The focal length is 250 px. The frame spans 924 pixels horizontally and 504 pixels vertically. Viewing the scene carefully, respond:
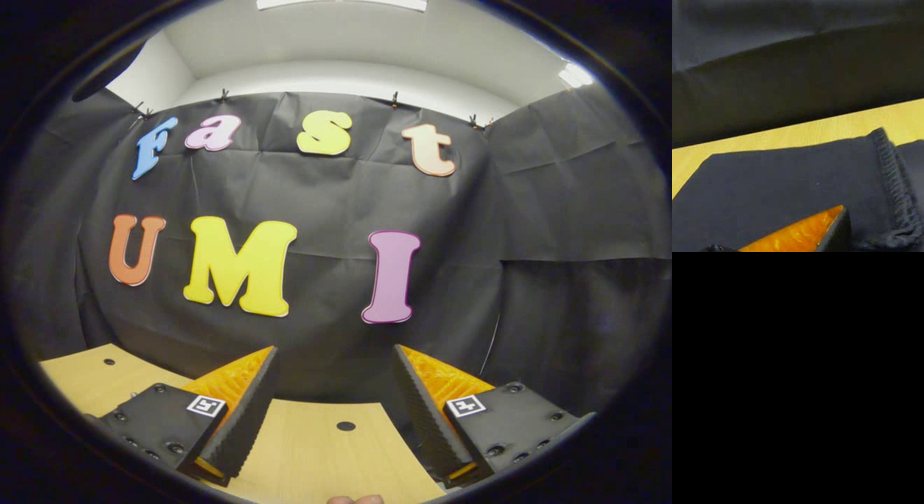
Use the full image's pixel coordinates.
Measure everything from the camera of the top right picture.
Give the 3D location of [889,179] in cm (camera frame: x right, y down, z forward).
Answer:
(8.4, 5.9, 21.4)

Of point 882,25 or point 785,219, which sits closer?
point 785,219

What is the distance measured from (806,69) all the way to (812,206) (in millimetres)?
323

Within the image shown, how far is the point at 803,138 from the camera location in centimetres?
43.4

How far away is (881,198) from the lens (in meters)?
0.198

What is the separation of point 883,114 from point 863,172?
8.68 inches

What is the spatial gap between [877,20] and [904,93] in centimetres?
18.3

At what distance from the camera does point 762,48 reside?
1.496 feet

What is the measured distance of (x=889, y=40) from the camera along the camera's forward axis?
416mm

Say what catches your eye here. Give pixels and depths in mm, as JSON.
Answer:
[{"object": "jeans", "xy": [812, 201], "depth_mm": 226}]

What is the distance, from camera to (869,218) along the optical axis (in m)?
0.181

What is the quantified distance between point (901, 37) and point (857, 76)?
12.6 centimetres

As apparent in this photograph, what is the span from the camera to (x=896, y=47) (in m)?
0.421

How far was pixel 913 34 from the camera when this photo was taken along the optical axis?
403 millimetres

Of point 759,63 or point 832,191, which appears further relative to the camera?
point 759,63

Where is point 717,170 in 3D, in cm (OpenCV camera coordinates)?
(-12.6, 6.9, 33.9)

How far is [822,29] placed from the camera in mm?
425

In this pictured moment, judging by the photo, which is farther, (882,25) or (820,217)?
(882,25)
